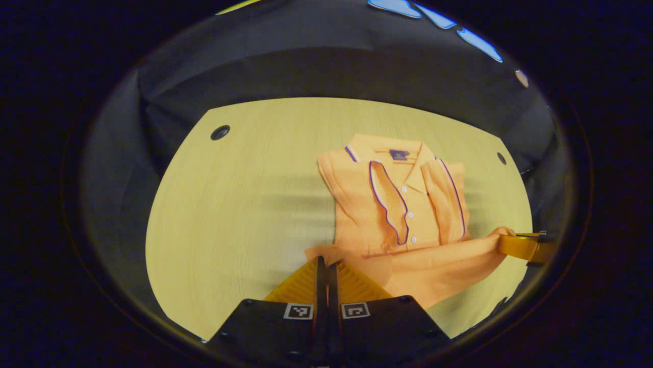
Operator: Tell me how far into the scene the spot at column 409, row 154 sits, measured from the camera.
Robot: 0.315 m
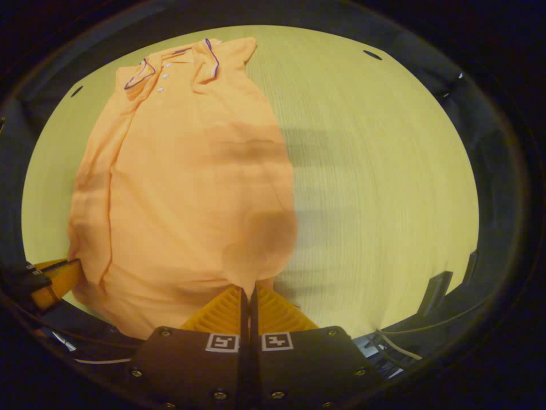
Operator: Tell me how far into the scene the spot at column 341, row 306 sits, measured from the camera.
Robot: 0.146 m
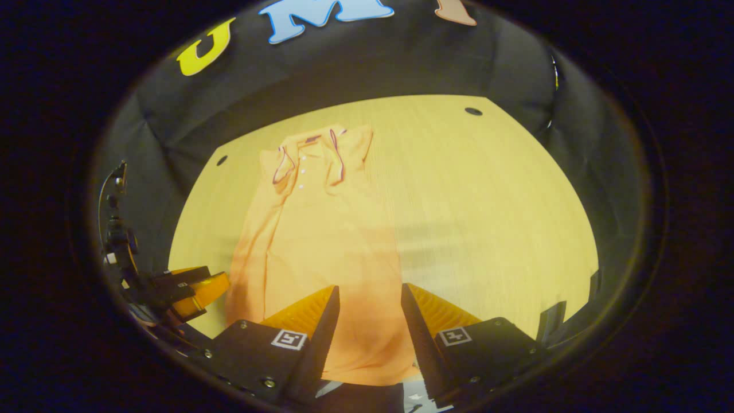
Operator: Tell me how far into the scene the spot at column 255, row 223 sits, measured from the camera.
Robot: 0.271 m
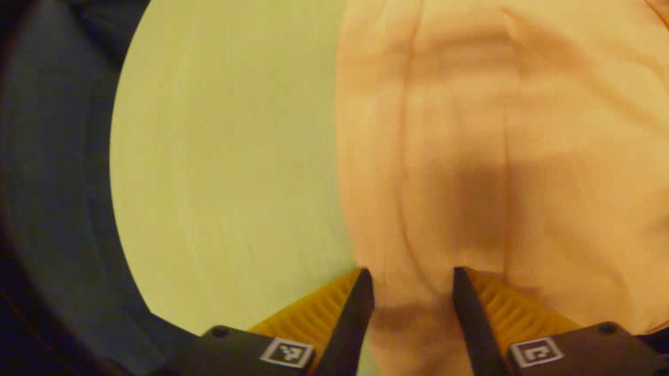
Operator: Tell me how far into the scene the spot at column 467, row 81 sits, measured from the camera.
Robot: 0.120 m
